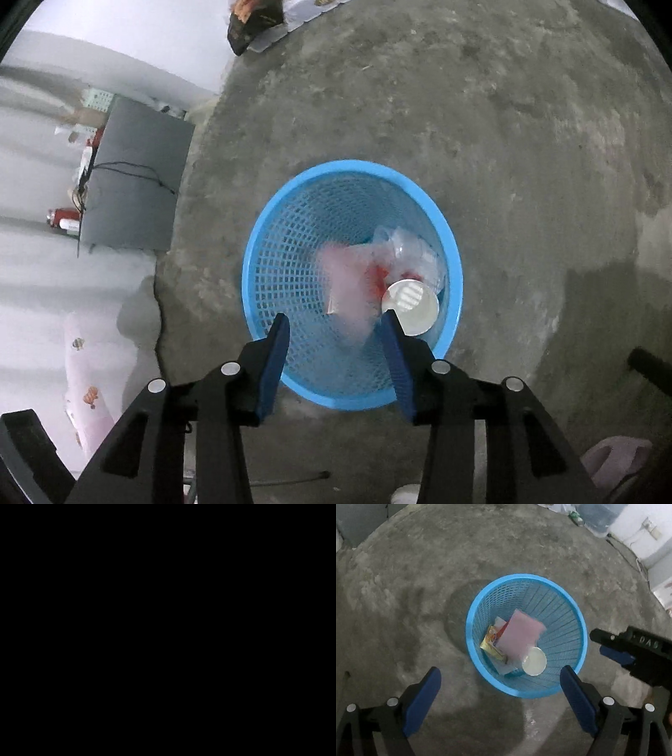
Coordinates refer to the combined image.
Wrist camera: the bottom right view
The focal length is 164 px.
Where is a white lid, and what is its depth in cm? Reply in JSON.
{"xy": [534, 661], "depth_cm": 39.5}
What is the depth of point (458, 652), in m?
0.48
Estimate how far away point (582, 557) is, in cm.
70.9
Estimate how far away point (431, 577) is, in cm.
54.2
